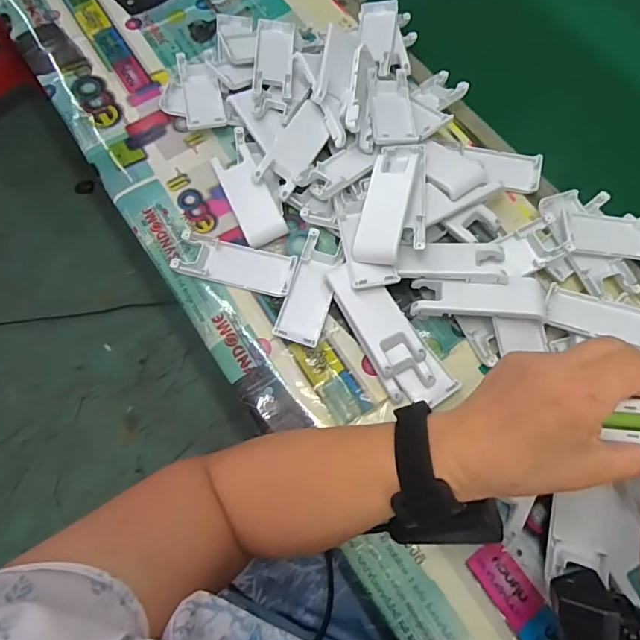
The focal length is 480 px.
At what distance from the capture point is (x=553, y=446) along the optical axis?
0.851 ft

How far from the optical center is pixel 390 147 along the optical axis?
1.383 feet

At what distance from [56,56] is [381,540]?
610mm

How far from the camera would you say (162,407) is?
3.674 feet

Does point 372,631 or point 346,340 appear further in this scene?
point 372,631

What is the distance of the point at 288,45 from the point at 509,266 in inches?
12.54

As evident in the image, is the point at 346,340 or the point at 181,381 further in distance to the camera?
the point at 181,381

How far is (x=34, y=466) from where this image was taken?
1.072m

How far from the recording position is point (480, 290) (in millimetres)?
395

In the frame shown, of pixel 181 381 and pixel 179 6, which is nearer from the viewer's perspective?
pixel 179 6

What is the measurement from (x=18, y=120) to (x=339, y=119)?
1.253m

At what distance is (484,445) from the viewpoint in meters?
0.271

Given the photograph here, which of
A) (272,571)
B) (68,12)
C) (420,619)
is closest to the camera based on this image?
(420,619)

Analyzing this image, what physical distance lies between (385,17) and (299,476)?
18.15 inches

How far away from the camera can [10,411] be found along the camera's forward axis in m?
1.110

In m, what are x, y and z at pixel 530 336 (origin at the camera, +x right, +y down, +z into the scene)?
(0.171, 0.012, 0.396)

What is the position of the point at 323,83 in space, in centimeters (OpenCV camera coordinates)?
(0.3, -22.0, 43.1)

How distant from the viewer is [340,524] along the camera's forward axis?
0.329 m

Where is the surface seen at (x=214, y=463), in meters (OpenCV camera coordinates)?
(-0.074, 0.099, 0.343)

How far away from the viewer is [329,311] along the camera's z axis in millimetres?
423

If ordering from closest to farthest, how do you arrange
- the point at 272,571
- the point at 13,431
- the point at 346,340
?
1. the point at 346,340
2. the point at 272,571
3. the point at 13,431

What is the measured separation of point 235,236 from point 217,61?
0.636 feet

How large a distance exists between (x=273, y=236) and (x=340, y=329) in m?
0.106
